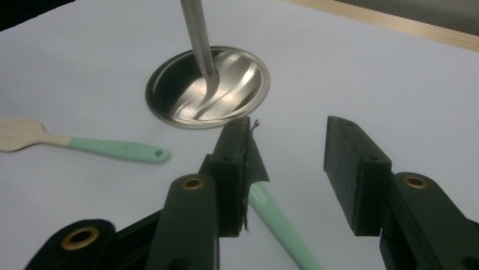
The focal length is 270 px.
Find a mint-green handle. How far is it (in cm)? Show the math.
Position in the image: (275, 216)
Endpoints: (274, 236), (291, 224)
Size in pixels = sqrt((291 - 274)^2 + (236 - 224)^2) = 21 px
Physical size ≈ 1.5 cm
Depth = focal length * physical size / size in pixels = 270 * 1.5 / 21 = 19.3 cm
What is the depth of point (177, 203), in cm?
6.1
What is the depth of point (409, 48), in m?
0.372
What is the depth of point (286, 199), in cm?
23.1
